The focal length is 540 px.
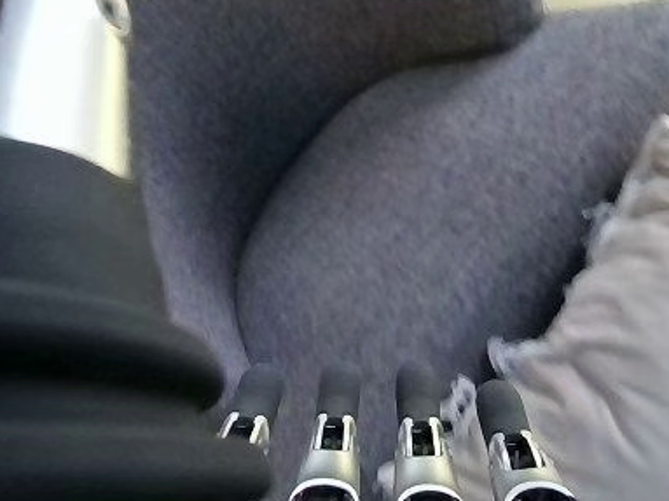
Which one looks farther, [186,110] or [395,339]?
[186,110]

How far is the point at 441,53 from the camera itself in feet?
2.405

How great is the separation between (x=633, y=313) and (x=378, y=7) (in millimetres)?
534

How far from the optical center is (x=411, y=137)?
0.674 m

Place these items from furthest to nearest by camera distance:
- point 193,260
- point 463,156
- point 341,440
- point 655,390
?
point 193,260 > point 463,156 > point 655,390 > point 341,440

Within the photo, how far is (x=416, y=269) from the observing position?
53.0cm

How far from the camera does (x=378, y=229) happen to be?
24.11 inches

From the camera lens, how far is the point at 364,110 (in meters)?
0.843

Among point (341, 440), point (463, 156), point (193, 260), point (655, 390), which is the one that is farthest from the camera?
point (193, 260)

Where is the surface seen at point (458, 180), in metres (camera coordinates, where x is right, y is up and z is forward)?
(0.125, 0.072, 0.555)

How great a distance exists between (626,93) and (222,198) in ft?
2.048

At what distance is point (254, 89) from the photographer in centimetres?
91.9

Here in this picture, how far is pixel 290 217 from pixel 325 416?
687mm

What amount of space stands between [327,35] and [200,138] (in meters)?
0.263

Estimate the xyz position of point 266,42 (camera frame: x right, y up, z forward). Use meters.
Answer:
(-0.111, 0.331, 0.889)

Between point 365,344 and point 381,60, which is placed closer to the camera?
point 365,344

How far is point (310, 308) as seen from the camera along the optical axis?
0.627 meters

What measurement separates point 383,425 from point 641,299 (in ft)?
0.776

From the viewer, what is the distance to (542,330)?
1.670 ft

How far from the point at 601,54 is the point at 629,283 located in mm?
233

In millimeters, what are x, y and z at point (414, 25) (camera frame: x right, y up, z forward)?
(104, 297, 730)

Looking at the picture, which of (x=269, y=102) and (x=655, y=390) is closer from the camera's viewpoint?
(x=655, y=390)

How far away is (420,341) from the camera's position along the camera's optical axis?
0.489m
